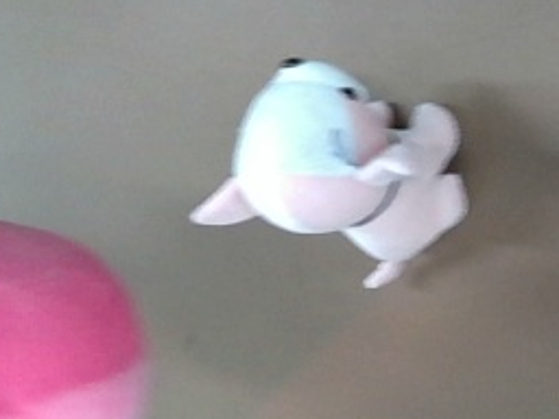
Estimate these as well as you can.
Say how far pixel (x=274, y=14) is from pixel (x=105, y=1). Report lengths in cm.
21 centimetres.

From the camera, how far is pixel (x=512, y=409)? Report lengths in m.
0.65 metres.

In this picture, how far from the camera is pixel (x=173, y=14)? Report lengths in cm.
80 centimetres.

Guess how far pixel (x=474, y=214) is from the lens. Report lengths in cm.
64 centimetres.

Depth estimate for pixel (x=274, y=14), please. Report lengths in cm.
73 centimetres.

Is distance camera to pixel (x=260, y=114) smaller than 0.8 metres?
Yes.

